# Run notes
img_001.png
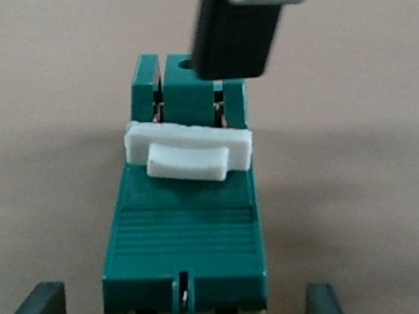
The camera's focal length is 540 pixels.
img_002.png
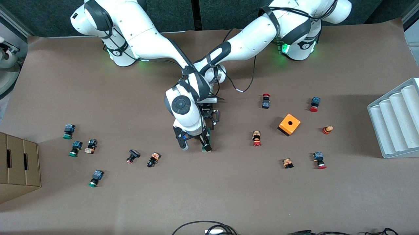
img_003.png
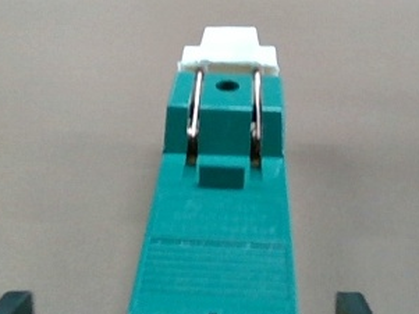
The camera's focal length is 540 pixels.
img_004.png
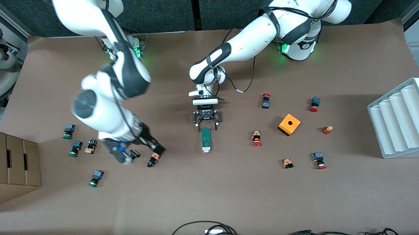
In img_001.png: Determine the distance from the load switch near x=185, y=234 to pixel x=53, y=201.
roughly 8.1 cm

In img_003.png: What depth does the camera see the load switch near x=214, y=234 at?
roughly 15.7 cm

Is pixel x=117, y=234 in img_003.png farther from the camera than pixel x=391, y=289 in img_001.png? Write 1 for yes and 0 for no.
1

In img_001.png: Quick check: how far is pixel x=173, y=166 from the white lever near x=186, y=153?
roughly 0.7 cm

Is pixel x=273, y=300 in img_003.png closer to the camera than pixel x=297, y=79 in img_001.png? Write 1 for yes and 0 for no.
1

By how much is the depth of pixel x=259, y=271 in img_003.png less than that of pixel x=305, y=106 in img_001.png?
12.5 cm

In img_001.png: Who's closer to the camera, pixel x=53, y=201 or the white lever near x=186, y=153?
the white lever near x=186, y=153

